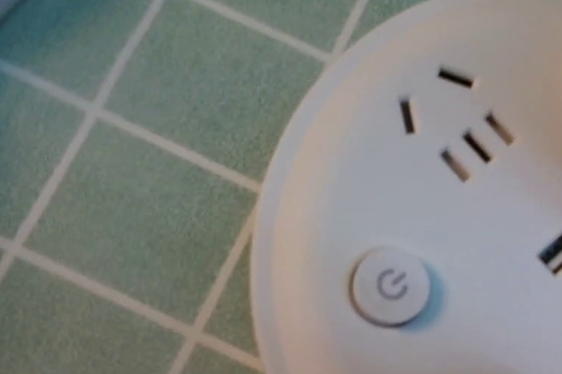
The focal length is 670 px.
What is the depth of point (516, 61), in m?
0.141
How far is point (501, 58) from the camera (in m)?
0.141
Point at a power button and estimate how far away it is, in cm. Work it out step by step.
Pixel: (390, 287)
Edge pixels: (351, 286), (430, 286)
Size in pixels = 430 - 351 = 79 px
Physical size ≈ 1.5 cm
Depth = focal length * physical size / size in pixels = 670 * 1.5 / 79 = 12.7 cm
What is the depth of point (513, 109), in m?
0.139
